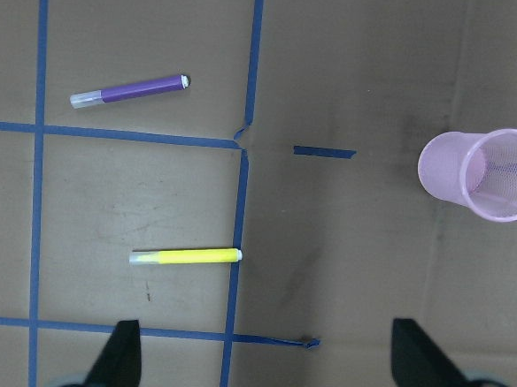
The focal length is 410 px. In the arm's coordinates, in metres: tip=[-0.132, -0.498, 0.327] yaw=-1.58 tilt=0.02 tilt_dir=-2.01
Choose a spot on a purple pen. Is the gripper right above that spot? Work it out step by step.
Purple pen: at (129, 93)
Going straight down, the gripper lands at: (241, 193)
Offset right in the picture ≈ -0.125 m
Offset up in the picture ≈ 0.118 m
Picture right, in the arm's axes = (cos(yaw), sin(yaw)) = (cos(-1.58), sin(-1.58)) = (-0.009, -1.000)
Picture up, in the arm's axes = (-sin(yaw), cos(yaw)) = (1.000, -0.009)
Move = offset right × picture right + offset up × picture up = -0.125 × (-0.009, -1.000) + 0.118 × (1.000, -0.009) = (0.119, 0.124) m
Target = tip + move = (-0.132, -0.498) + (0.119, 0.124) = (-0.013, -0.374) m
Distance to move = √(0.119² + 0.124²) = 0.172 m
Lined up (within 0.02 m)? 0.172 ≥ 0.02, so no
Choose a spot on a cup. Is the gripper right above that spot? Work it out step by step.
Cup: at (473, 176)
Going straight down, the gripper lands at: (241, 193)
Offset right in the picture ≈ 0.270 m
Offset up in the picture ≈ 0.020 m
Picture right, in the arm's axes = (cos(yaw), sin(yaw)) = (cos(-1.58), sin(-1.58)) = (-0.009, -1.000)
Picture up, in the arm's axes = (-sin(yaw), cos(yaw)) = (1.000, -0.009)
Move = offset right × picture right + offset up × picture up = 0.270 × (-0.009, -1.000) + 0.020 × (1.000, -0.009) = (0.018, -0.270) m
Target = tip + move = (-0.132, -0.498) + (0.018, -0.270) = (-0.114, -0.768) m
Distance to move = √(0.018² + (-0.270)²) = 0.271 m
Lined up (within 0.02 m)? 0.271 ≥ 0.02, so no
